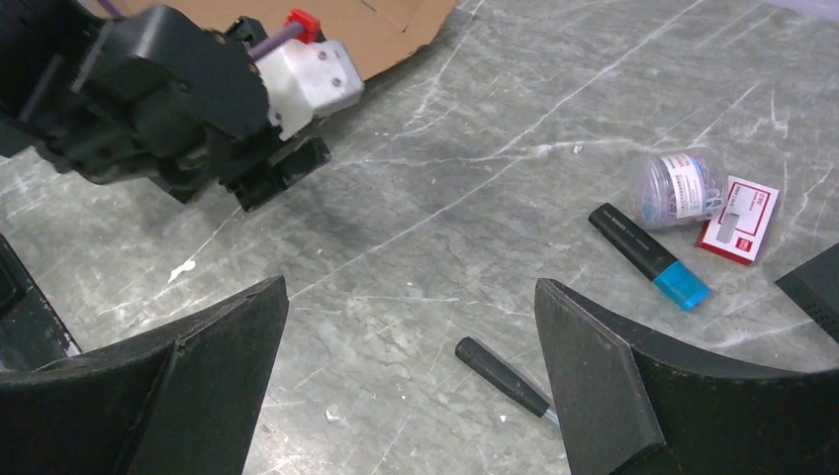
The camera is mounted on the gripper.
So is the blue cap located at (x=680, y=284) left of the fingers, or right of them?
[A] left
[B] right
[B] right

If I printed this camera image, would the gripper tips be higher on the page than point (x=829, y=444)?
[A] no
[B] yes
[B] yes

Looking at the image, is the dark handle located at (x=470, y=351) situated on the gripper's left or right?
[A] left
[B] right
[B] right

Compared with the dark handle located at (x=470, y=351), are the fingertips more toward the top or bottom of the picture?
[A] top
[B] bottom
[A] top

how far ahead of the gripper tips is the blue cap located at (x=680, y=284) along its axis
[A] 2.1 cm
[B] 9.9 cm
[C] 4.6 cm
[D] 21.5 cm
[B] 9.9 cm

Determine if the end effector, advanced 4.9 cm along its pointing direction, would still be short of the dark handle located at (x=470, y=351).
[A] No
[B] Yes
[B] Yes

